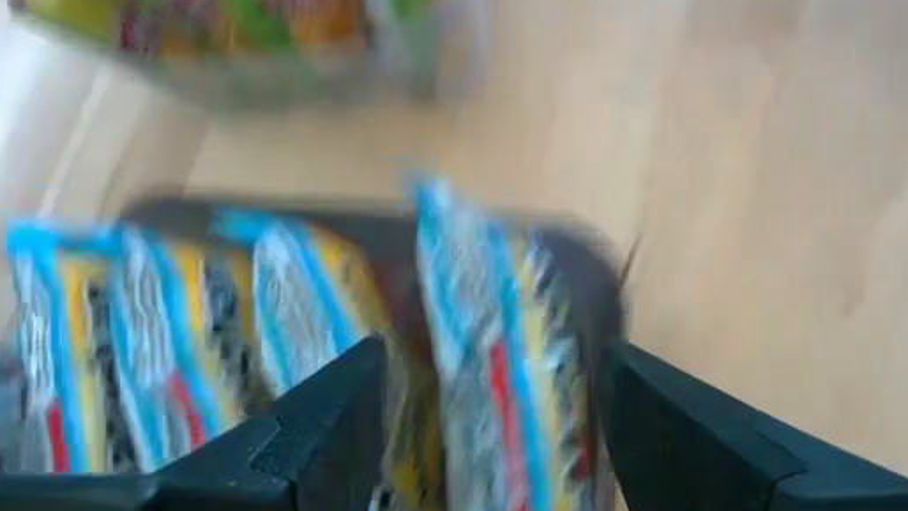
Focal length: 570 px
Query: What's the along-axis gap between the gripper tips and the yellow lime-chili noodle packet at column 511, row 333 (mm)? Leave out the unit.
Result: 54
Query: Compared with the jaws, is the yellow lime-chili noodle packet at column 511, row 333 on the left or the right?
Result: right
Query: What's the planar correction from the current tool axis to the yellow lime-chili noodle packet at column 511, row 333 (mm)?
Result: right by 12 / down by 23
